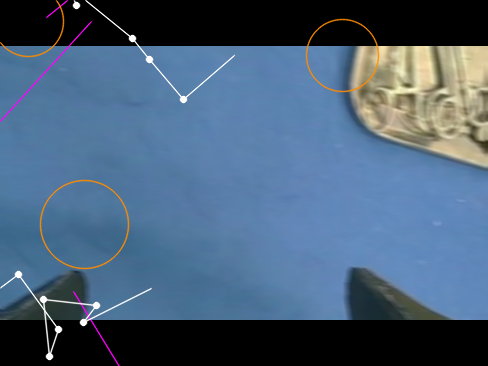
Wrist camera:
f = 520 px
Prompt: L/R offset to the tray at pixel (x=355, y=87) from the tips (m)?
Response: 0.077 meters right.

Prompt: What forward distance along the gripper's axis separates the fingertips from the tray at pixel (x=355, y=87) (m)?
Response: 0.181 meters.

